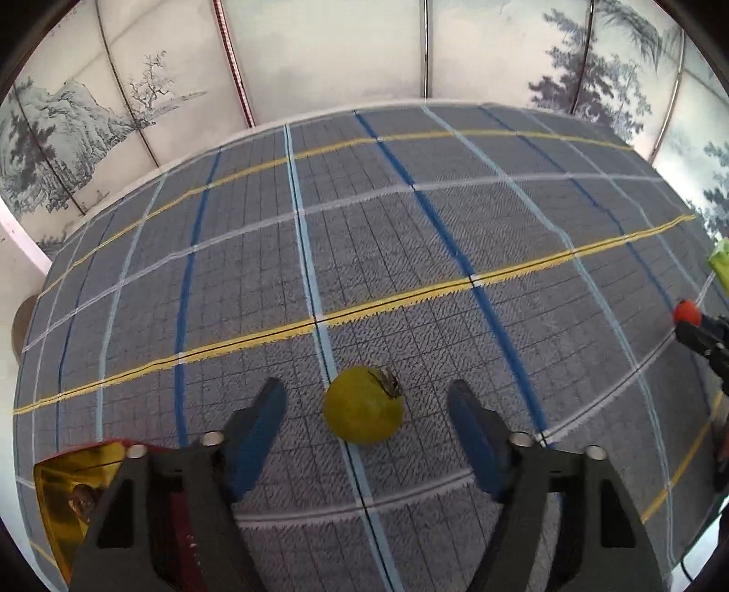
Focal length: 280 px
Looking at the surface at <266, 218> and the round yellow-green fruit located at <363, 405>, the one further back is the surface at <266, 218>.
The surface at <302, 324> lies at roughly 16.9 centimeters from the camera.
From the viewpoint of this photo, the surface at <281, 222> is 22.0 centimeters away.
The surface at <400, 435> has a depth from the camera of 13.3 centimeters.
